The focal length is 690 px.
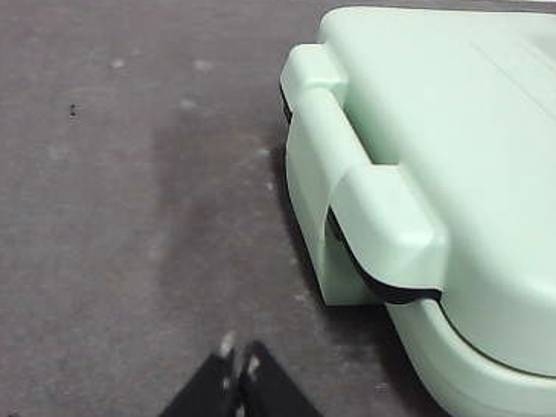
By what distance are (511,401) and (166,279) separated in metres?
0.160

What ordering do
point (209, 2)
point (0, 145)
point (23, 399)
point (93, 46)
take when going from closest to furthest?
point (23, 399)
point (0, 145)
point (93, 46)
point (209, 2)

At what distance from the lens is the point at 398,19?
38.6 cm

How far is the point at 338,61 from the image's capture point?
345 mm

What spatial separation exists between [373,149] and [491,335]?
102 mm

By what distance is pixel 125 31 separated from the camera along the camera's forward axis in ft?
1.884

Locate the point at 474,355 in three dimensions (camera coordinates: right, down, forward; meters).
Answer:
(0.061, 0.046, 0.219)

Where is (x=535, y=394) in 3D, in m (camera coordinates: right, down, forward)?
(0.077, 0.056, 0.215)

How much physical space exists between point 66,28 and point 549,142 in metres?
0.425

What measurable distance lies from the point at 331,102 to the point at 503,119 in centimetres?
7.5

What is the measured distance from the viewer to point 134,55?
53.2 centimetres

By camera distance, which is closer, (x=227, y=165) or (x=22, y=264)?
(x=22, y=264)

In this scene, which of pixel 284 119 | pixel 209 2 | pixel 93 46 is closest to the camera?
pixel 284 119

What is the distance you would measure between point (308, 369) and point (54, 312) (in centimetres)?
11.0

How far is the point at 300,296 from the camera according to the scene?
0.318 metres

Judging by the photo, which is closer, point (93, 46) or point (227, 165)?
point (227, 165)

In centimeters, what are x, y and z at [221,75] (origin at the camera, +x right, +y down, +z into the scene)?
(-4.2, -10.1, 51.7)

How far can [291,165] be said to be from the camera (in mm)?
343

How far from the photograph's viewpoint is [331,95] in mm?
326

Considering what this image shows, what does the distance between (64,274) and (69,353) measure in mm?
49

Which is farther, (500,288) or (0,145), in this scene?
(0,145)

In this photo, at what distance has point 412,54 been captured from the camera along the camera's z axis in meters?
0.341

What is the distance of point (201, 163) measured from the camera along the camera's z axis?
40.7cm
